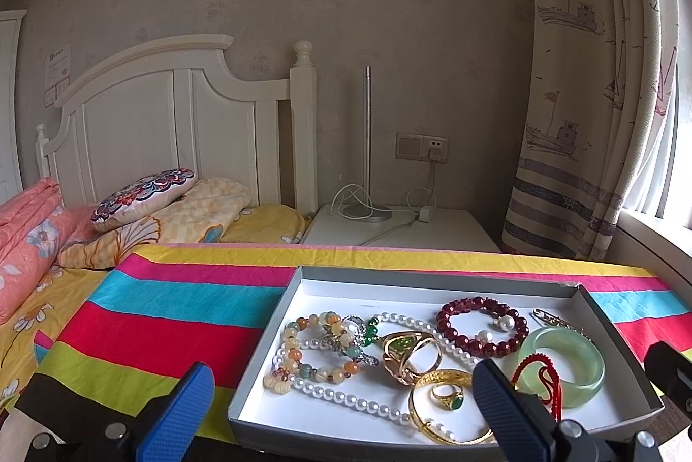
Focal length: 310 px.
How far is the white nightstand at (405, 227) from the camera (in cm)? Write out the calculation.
Real span ≈ 51.1 cm
Endpoints: (311, 223), (485, 231)
Span in the image = √((485 − 311)² + (231 − 223)²) = 174 px
Depth = focal length × real span / span in the image = 310 × 51.1 / 174 = 91.0 cm
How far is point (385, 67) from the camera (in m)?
0.827
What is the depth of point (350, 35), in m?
0.782
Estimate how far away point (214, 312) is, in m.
0.277
